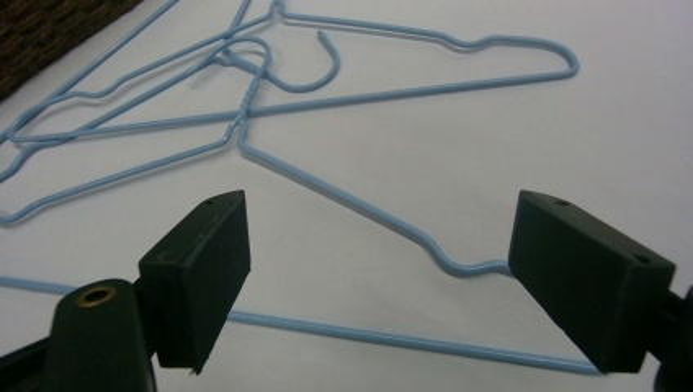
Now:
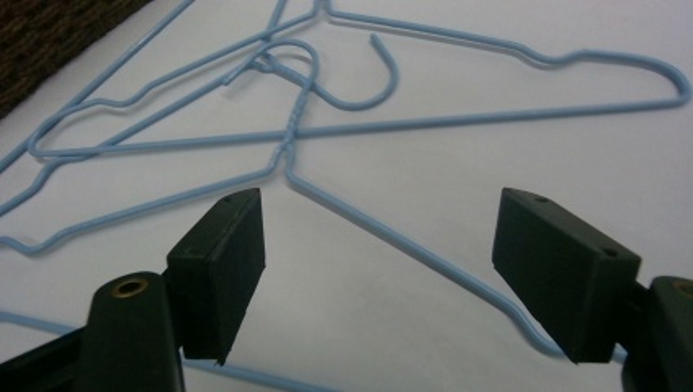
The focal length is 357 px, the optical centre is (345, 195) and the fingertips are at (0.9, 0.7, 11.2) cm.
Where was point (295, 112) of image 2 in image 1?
[248, 94]
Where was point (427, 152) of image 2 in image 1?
[361, 122]
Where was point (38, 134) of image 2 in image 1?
[18, 124]
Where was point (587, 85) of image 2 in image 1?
[497, 63]
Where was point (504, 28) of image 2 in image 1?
[430, 22]
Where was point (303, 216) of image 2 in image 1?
[252, 178]
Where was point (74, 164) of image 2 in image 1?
[50, 148]
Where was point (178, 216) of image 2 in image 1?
[144, 186]
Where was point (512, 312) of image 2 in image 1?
[426, 244]
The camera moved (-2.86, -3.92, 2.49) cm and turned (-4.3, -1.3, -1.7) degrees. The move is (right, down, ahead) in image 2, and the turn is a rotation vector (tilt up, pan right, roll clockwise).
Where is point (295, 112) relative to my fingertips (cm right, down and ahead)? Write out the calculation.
Match in image 1: (248, 94)
Lens distortion: small
With the camera's turn undone = (248, 94) rotated by (4.3, 1.3, 1.7) degrees = (258, 62)
Shift in y = 62 - 112 = -50 px
Pixels from centre = 62 - 195 = -133 px
Depth = (focal length * move down - pixels from centre * move ahead) / shift = (357 * (-3.92) - (-133) * 2.49) / (-50) = (-1399.44 - (-331.17)) / (-50) = -1068.27 / (-50) = 21.4 cm
Right of the camera = (x - centre x) * depth / focal length = (295 - 345) * 21.4 / 357 = -3.0 cm
Down from the camera = (y - centre y) * depth / focal length = (112 - 195) * 21.4 / 357 = -5.0 cm
Offset = (right, down, depth) - fingertips = (-3.0, -5.0, 21.4) - (0.9, 0.7, 11.2) = (-3.9, -5.7, 10.2) cm
Would the fingertips close on that exact spot? no
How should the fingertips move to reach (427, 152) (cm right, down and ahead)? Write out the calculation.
Match in image 1: (361, 122)
Lens distortion: small
With the camera's turn undone = (361, 122) rotated by (4.3, 1.3, 1.7) degrees = (372, 94)
Shift in y = 94 - 152 = -58 px
Pixels from centre = 94 - 195 = -101 px
Depth = (focal length * move down - pixels from centre * move ahead) / shift = (357 * (-3.92) - (-101) * 2.49) / (-58) = (-1399.44 - (-251.49)) / (-58) = -1147.95 / (-58) = 19.8 cm
Right of the camera = (x - centre x) * depth / focal length = (427 - 345) * 19.8 / 357 = 4.5 cm
Down from the camera = (y - centre y) * depth / focal length = (152 - 195) * 19.8 / 357 = -2.4 cm
Offset = (right, down, depth) - fingertips = (4.5, -2.4, 19.8) - (0.9, 0.7, 11.2) = (3.6, -3.1, 8.6) cm
Would the fingertips close on that exact spot? no
